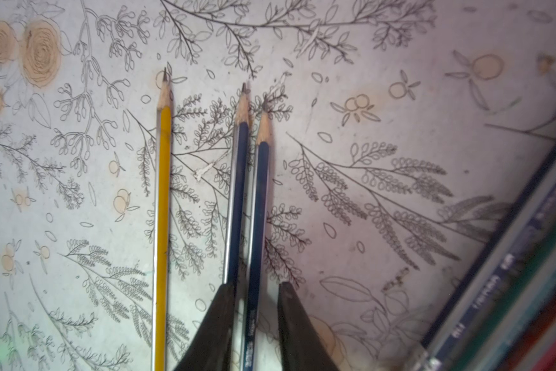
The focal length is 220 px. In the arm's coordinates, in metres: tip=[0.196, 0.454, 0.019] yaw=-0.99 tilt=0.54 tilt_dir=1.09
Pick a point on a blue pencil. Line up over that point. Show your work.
Blue pencil: pixel (259, 203)
Going straight down, the gripper lands at: (257, 294)
Error right in the picture ≈ 0.002 m
Error up in the picture ≈ 0.039 m
Picture right, in the arm's axes = (cos(yaw), sin(yaw)) = (cos(-0.99), sin(-0.99)) = (0.549, -0.836)
Picture up, in the arm's axes = (-sin(yaw), cos(yaw)) = (0.836, 0.549)
Move = error right × picture right + error up × picture up = 0.002 × (0.549, -0.836) + 0.039 × (0.836, 0.549) = (0.034, 0.020) m
Goal = tip + move = (0.196, 0.454) + (0.034, 0.020) = (0.230, 0.474) m
Length of the move = √(0.034² + 0.020²) = 0.039 m
Lined up already (within 0.02 m)? 0.039 ≥ 0.02, so no
